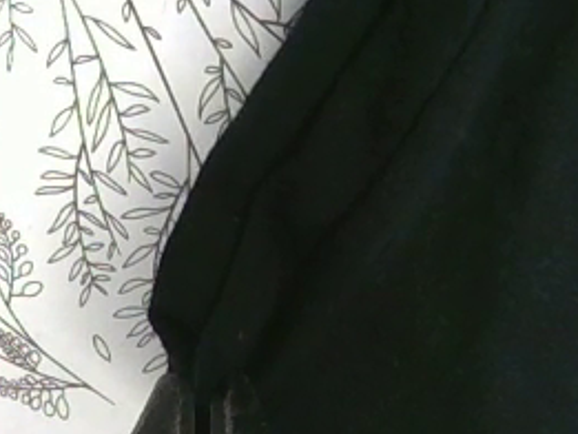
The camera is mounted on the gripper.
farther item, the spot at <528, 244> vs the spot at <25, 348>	spot at <25, 348>
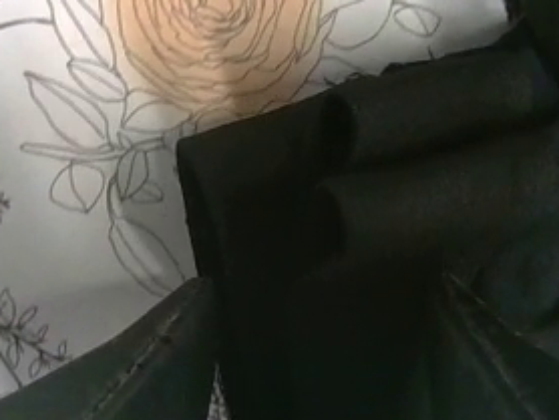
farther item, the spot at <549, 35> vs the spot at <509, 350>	spot at <549, 35>
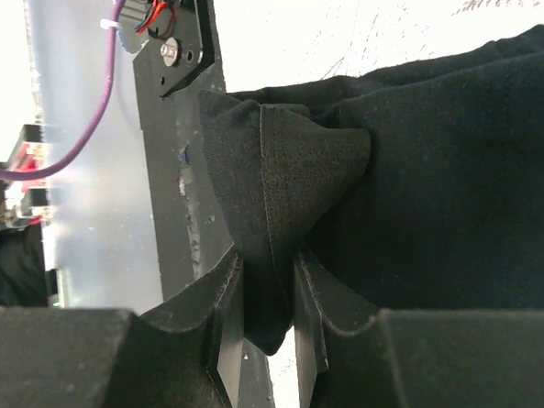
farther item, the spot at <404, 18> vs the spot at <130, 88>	spot at <130, 88>
